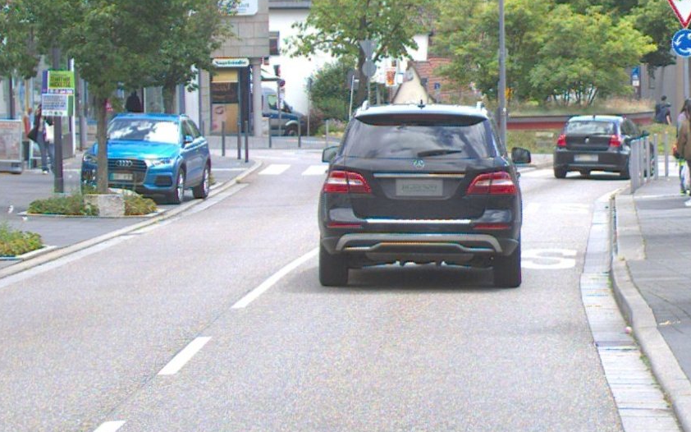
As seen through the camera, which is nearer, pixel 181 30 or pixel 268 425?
pixel 268 425

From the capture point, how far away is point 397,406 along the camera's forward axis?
1580cm

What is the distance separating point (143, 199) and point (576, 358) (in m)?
27.5

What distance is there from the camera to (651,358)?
18.7 m

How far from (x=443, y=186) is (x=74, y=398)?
9.50 metres

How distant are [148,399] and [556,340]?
16.0 feet

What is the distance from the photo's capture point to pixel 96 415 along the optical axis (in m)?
15.4

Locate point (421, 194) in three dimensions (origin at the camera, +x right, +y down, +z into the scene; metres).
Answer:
(0.69, -0.19, 25.46)

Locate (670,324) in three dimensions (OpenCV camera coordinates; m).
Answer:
(2.42, 0.80, 20.90)

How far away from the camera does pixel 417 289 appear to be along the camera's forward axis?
25.9 meters

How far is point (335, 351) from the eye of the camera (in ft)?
64.0

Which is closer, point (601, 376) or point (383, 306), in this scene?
point (601, 376)

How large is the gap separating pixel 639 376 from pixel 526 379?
73cm

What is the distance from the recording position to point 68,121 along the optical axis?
62456mm

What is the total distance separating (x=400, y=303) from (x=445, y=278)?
357cm

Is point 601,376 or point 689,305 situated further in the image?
point 689,305

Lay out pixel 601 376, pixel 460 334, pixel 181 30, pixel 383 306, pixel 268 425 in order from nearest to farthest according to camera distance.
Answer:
pixel 268 425 → pixel 601 376 → pixel 460 334 → pixel 383 306 → pixel 181 30

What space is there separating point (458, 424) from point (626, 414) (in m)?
1.05

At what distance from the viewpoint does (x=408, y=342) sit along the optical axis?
794 inches

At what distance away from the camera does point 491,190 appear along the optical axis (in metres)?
25.4

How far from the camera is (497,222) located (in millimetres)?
25420

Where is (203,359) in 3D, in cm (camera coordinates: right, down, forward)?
(-95, 95, 1893)

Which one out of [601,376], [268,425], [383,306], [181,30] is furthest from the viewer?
[181,30]
